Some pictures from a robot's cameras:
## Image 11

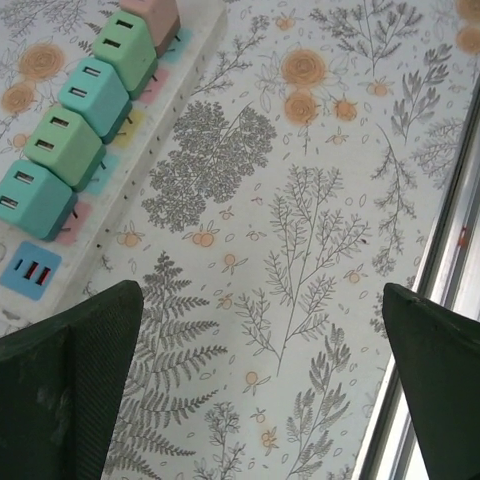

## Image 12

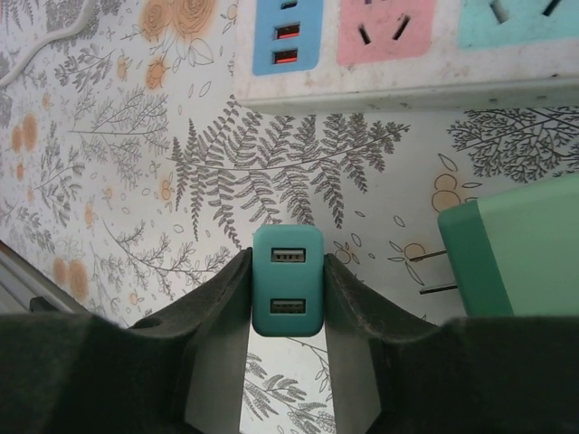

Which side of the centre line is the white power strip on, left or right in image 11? left
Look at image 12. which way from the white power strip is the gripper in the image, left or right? left
